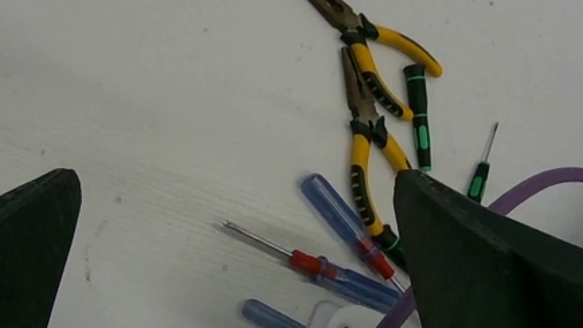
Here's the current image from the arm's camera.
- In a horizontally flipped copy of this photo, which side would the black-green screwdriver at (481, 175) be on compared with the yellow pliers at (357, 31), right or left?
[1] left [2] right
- 1
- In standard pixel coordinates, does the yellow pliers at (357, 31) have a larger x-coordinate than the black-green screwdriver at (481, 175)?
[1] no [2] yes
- 1
